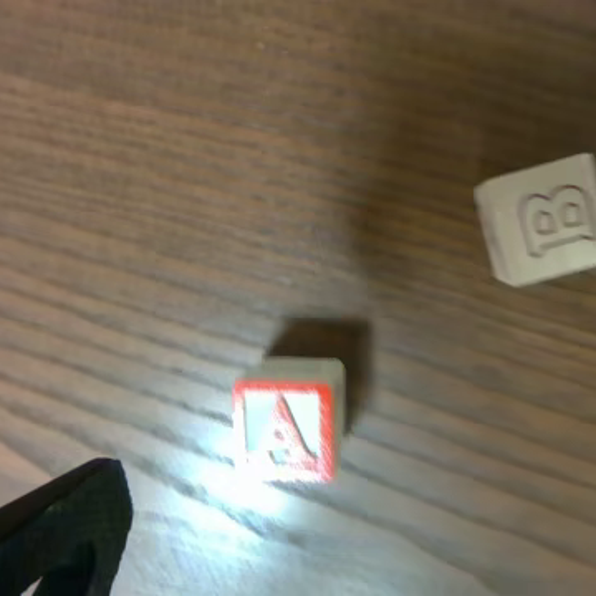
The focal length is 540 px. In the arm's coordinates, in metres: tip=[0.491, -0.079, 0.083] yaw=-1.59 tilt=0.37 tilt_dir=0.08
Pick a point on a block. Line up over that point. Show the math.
Block: pixel (542, 206)
Where the gripper would land: (378, 372)
Offset right in the picture ≈ 0.045 m
Offset up in the picture ≈ 0.055 m
Picture right, in the arm's axes = (cos(yaw), sin(yaw)) = (cos(-1.59), sin(-1.59)) = (-0.019, -1.000)
Picture up, in the arm's axes = (-sin(yaw), cos(yaw)) = (1.000, -0.019)
Move = offset right · picture right + offset up · picture up = 0.045 · (-0.019, -1.000) + 0.055 · (1.000, -0.019) = (0.054, -0.046) m
Goal = tip + move = (0.491, -0.079) + (0.054, -0.046) = (0.545, -0.125) m
Length of the move = √(0.054² + (-0.046)²) = 0.071 m
Lined up already (within 0.02 m)? 0.071 ≥ 0.02, so no
